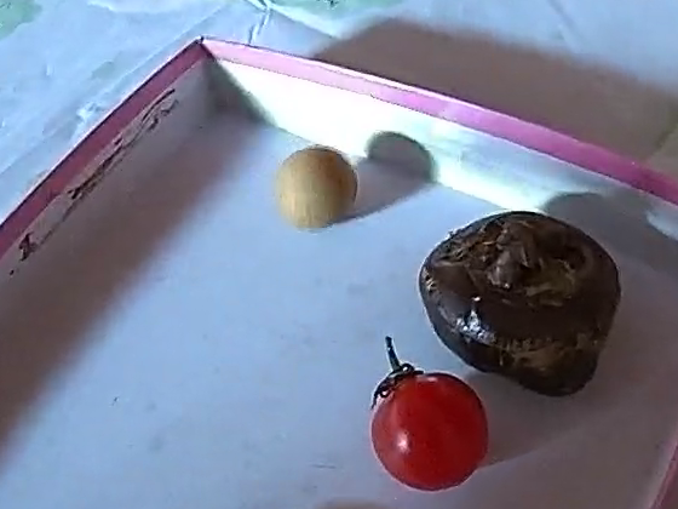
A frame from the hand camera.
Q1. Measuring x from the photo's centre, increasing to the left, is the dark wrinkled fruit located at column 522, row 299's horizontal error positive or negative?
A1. negative

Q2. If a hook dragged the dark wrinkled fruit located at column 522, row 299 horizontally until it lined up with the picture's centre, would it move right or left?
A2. left

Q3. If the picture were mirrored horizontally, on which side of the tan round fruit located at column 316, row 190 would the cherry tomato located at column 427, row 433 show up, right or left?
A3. left

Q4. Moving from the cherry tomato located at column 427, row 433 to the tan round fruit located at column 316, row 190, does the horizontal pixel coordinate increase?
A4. no

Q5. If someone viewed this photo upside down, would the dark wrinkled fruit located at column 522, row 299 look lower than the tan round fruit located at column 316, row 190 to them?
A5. no

